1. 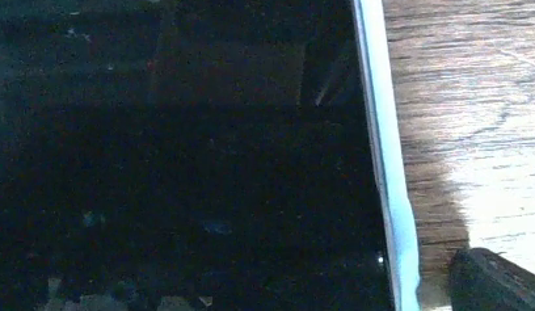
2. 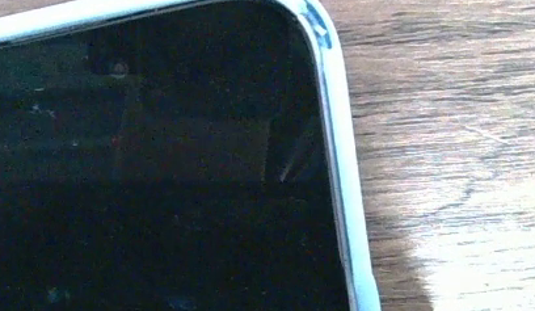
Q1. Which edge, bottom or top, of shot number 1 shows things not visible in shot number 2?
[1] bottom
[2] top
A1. 1

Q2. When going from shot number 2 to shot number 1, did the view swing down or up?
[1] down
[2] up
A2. 1

